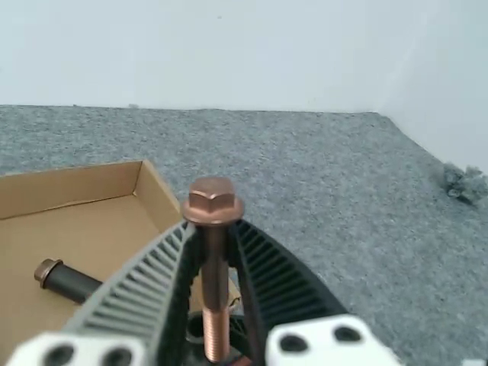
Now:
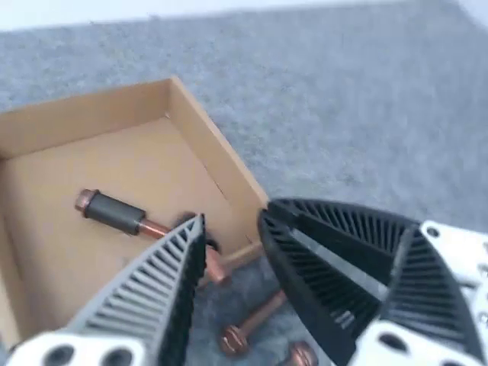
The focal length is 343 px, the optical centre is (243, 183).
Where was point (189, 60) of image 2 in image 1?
[161, 145]
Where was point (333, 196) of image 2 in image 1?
hidden
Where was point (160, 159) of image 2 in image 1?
[124, 234]
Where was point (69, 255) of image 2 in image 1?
[21, 326]
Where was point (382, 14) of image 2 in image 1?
[330, 122]
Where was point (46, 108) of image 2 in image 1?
[21, 179]
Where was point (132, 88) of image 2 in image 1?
[107, 167]
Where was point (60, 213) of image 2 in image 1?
[17, 282]
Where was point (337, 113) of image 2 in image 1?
[291, 202]
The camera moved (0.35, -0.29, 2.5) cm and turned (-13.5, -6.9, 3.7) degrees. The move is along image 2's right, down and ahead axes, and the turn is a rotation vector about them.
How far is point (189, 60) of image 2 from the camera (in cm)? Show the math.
Same point in image 1: (161, 145)
Lens distortion: small
Corrected for the turn = (161, 145) rotated by (13.5, 6.9, -3.7) degrees = (196, 66)
Shift in x = 196 - 189 = 7 px, too small to triangulate
Depth ≈ 37.1 cm
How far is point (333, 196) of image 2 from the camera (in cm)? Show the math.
Same point in image 1: hidden, so can't triangulate
Depth ≈ 29.1 cm
